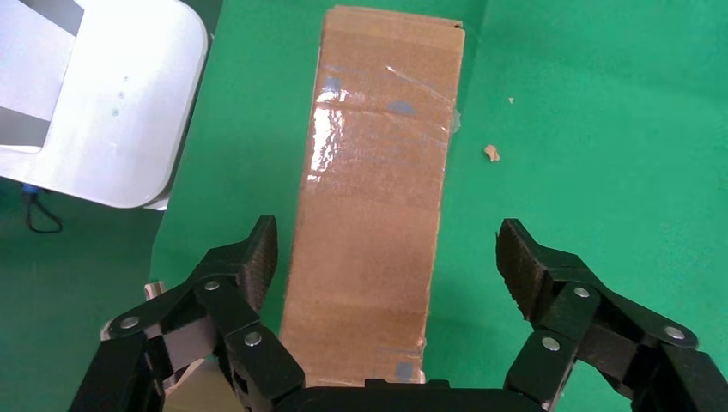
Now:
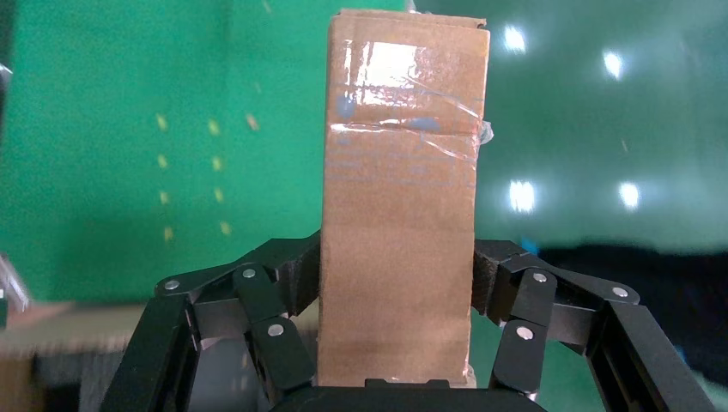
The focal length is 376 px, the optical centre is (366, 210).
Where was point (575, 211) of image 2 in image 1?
out of view
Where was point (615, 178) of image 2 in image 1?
out of view
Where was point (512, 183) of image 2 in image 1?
out of view
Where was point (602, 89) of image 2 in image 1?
out of view
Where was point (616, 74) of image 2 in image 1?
out of view
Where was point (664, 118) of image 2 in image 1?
out of view
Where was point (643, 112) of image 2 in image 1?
out of view
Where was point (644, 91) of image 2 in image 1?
out of view
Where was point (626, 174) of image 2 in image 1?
out of view
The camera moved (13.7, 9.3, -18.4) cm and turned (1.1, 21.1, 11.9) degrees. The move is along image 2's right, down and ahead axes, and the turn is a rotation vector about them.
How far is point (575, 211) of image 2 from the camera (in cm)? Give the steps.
Same point in image 1: out of view, so can't triangulate
Depth ≈ 72.8 cm
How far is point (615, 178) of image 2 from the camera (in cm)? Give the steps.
Same point in image 1: out of view, so can't triangulate
Depth ≈ 74.3 cm
